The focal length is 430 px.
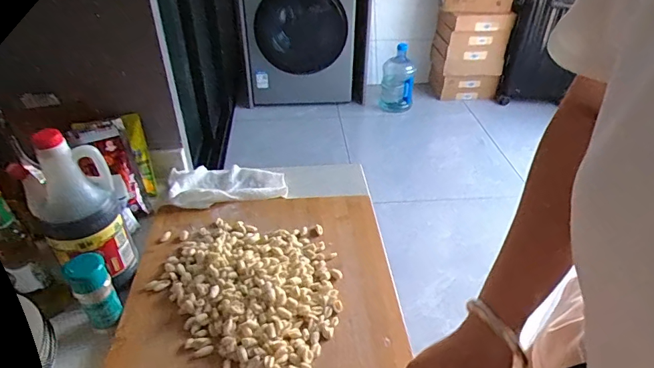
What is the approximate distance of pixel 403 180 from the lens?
7.544 ft

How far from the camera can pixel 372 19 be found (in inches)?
103.78

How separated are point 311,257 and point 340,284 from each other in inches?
2.36

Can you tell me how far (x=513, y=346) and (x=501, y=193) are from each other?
192.8 cm

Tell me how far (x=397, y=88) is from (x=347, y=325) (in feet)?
7.415

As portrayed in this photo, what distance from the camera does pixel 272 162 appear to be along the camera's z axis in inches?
95.79

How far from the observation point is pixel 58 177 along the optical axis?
1.586ft

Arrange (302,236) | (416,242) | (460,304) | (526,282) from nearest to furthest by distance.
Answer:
(526,282) → (302,236) → (460,304) → (416,242)

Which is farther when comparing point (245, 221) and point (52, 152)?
point (245, 221)

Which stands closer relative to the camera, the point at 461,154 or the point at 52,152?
the point at 52,152

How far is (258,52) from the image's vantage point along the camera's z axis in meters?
2.326

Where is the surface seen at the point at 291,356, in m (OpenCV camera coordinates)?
(-0.039, 0.191, 0.476)

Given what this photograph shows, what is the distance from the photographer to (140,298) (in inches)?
21.58

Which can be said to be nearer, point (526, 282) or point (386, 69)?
point (526, 282)

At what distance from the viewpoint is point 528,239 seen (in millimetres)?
356

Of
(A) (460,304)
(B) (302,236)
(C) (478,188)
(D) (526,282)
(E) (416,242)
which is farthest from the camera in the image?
(C) (478,188)

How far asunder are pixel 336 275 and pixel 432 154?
79.37 inches

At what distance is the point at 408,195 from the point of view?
2.183 metres

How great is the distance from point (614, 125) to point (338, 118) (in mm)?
2419

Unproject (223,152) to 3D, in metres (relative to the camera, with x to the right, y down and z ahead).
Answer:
(-0.523, -0.156, 2.161)

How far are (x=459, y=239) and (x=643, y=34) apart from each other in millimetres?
1669

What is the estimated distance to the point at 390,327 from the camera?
513mm

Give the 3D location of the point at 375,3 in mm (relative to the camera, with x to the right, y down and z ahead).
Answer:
(288, -1076, 2555)
